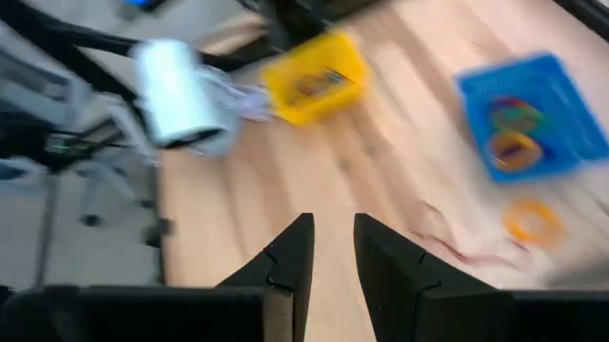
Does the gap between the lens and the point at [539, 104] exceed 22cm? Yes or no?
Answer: yes
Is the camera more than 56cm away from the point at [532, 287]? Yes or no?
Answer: no
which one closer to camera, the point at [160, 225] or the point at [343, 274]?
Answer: the point at [343, 274]
